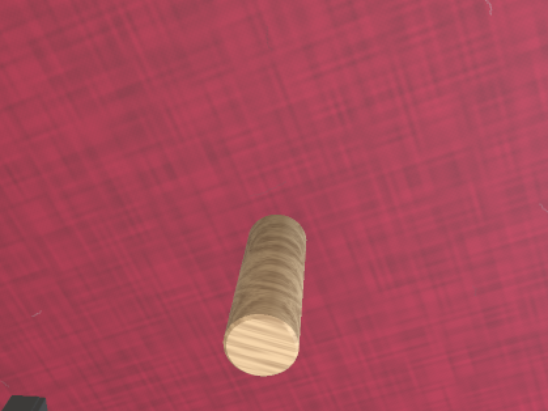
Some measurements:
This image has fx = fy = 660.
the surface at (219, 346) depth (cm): 27.9
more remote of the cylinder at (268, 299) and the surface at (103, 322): surface at (103, 322)
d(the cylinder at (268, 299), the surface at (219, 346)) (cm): 9.1
